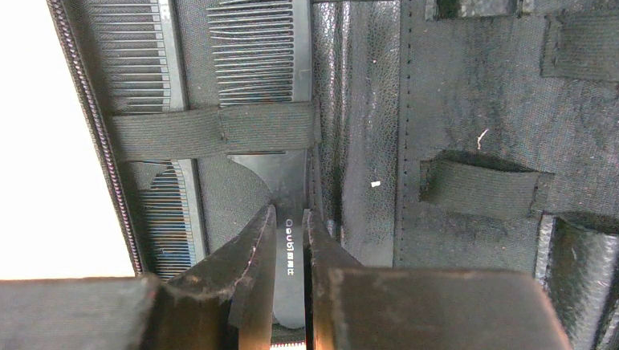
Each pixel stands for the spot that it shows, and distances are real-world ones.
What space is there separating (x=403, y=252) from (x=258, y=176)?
0.240 ft

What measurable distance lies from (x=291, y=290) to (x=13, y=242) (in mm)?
131

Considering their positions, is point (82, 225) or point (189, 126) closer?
point (189, 126)

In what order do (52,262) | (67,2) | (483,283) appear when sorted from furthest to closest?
(52,262) → (67,2) → (483,283)

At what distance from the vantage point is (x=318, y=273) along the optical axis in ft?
0.254

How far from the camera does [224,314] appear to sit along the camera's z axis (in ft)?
0.172

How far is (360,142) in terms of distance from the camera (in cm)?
13.5

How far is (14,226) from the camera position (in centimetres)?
15.3

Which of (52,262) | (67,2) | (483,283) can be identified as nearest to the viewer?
(483,283)

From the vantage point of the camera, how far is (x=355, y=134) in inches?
5.27

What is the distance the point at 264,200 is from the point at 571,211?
0.115 metres

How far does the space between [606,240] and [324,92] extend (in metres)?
0.108

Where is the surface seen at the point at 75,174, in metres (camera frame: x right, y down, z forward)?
(-0.100, 0.000, 0.144)

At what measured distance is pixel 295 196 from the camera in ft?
0.464

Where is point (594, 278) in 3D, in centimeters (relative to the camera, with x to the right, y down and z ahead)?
(10.1, 3.7, 12.3)

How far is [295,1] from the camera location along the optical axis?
0.113 meters

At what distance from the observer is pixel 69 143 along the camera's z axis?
139 millimetres

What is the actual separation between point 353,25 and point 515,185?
8.1 centimetres

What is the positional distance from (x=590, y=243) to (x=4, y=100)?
0.223 m

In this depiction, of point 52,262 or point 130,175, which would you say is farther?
point 52,262

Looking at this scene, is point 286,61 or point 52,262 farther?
point 52,262

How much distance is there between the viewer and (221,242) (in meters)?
0.151

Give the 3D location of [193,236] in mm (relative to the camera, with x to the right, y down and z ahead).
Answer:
(-50, 27, 148)
